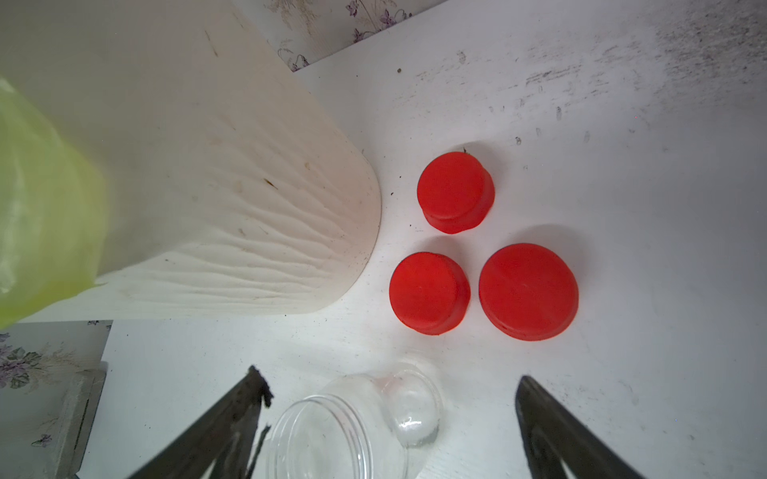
<question>Is the jar near [358, 431] leftward or rightward of the gripper?</question>
<answer>Left.</answer>
<question>Need to know: does aligning with the red cap near [456, 190] require a leftward move of the jaws? Write 1 for yes and 0 for no.</question>
<answer>0</answer>
<question>Along the approach vector, what's the offset from the TCP to the jar near [358, 431]? No need to be exact.</question>
<answer>0.02 meters.</answer>
